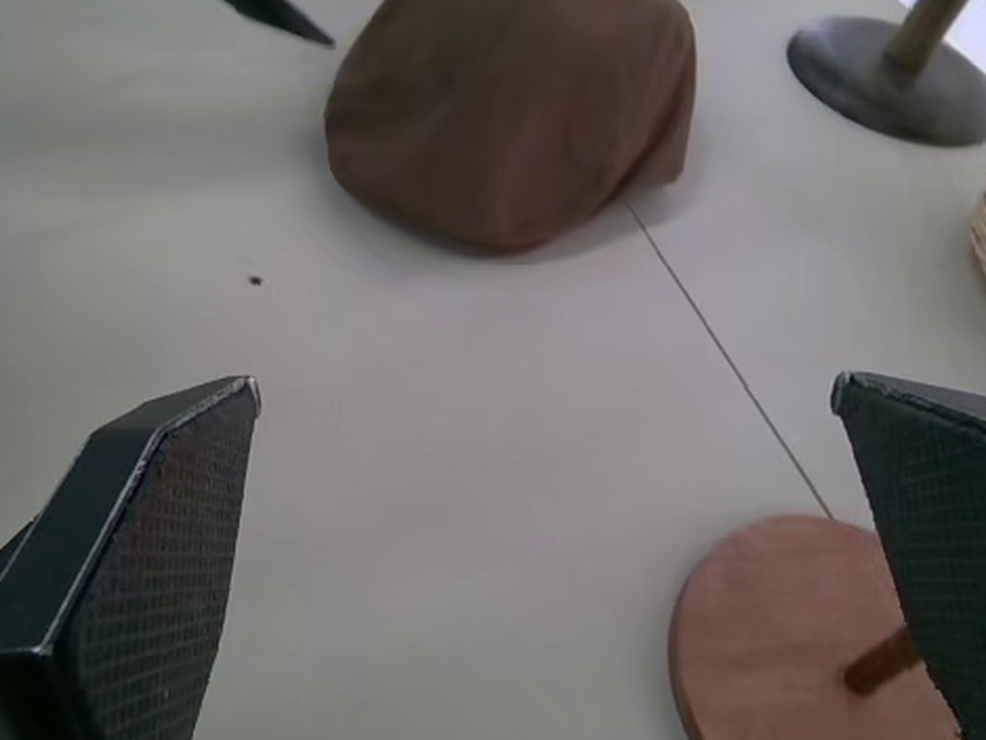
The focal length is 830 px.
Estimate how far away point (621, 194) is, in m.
0.48
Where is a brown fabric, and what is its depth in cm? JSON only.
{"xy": [514, 89], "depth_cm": 43.0}
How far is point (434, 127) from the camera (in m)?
0.42
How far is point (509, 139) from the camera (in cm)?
43.0
